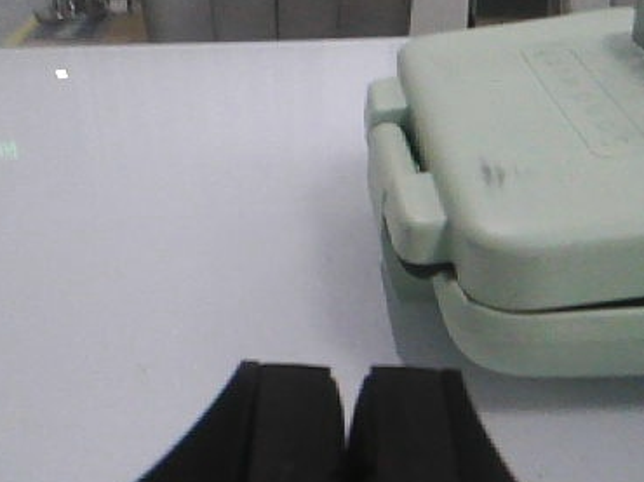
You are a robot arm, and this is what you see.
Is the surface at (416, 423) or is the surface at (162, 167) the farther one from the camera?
surface at (162, 167)
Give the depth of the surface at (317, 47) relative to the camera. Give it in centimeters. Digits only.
89.9
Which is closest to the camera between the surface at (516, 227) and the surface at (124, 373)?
surface at (516, 227)
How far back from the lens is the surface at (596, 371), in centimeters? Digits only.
36.2
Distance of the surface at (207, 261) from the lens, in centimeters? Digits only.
51.7
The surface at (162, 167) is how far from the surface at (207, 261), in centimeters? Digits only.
14.7
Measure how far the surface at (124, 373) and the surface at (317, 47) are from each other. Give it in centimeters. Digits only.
55.3
